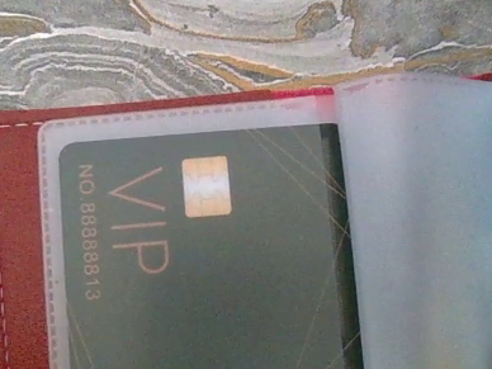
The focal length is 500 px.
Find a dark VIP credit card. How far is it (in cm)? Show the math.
Location: (216, 360)
Edge pixels: (69, 347), (358, 329)
Size in the image = sqrt((358 - 69)^2 + (347 - 329)^2) = 290 px
Physical size ≈ 5.6 cm
Distance from the camera = focal length * physical size / size in the image = 500 * 5.6 / 290 = 9.7 cm
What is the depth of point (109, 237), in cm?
9.8
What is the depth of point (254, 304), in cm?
9.6
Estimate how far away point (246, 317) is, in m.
0.096
